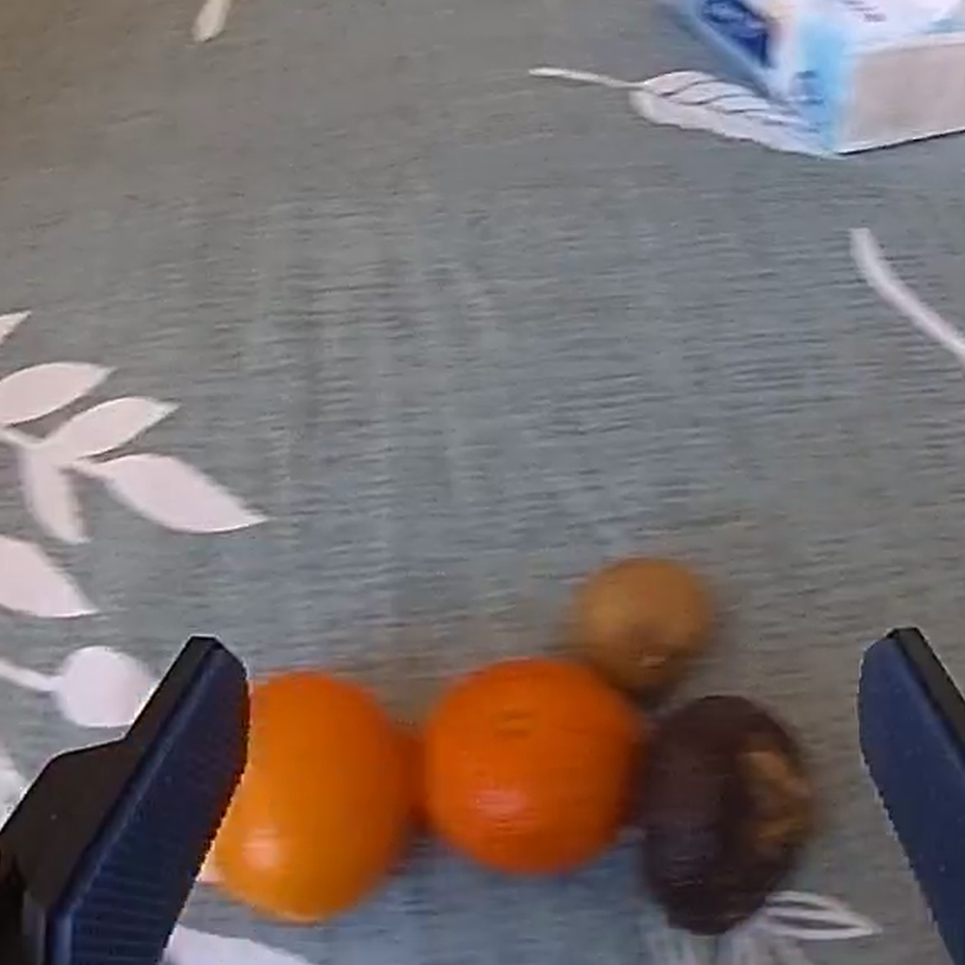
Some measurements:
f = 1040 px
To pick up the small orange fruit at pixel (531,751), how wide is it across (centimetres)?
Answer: About 3.5 cm, judging by the image.
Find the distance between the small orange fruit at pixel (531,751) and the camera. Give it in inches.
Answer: Looks like 6.4 in.
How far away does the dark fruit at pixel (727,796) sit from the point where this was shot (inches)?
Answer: 6.1 in, roughly.
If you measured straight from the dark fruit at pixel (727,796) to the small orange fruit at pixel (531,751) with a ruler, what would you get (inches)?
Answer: ~1.3 in
